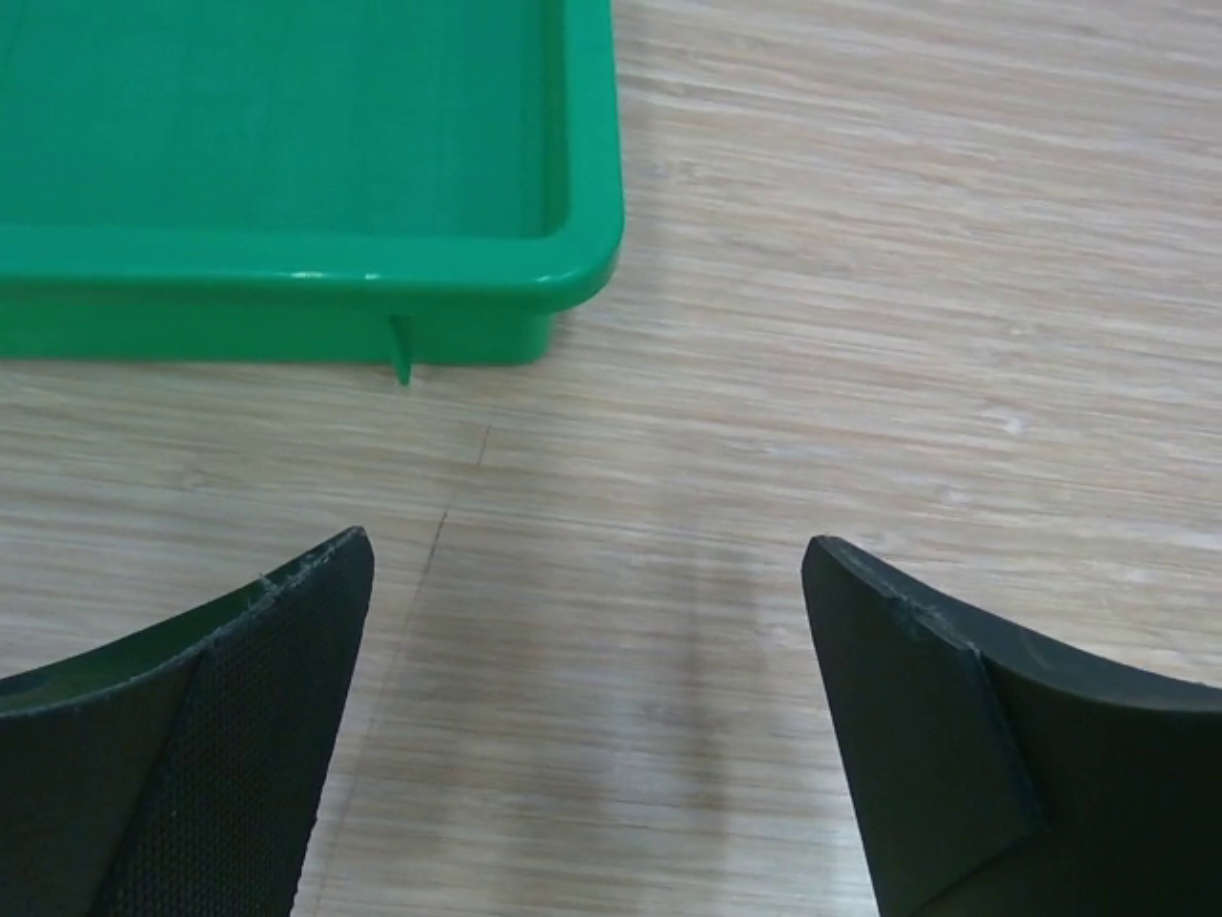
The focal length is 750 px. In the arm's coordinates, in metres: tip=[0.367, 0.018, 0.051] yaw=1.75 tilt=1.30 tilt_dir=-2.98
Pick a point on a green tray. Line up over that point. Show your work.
Green tray: at (243, 180)
Spot straight below the gripper: (585, 600)
Gap right in the image ≈ -0.103 m
Gap up in the image ≈ 0.121 m
Image right, in the arm's axes = (cos(yaw), sin(yaw)) = (cos(1.75), sin(1.75)) = (-0.178, 0.984)
Image up, in the arm's axes = (-sin(yaw), cos(yaw)) = (-0.984, -0.178)
Move = gap right · image right + gap up · image up = -0.103 · (-0.178, 0.984) + 0.121 · (-0.984, -0.178) = (-0.101, -0.123) m
Target = tip + move = (0.367, 0.018) + (-0.101, -0.123) = (0.266, -0.105) m
Distance to move = √((-0.101)² + (-0.123)²) = 0.159 m
Lined up to begin with (within 0.02 m)? 0.159 ≥ 0.02, so no
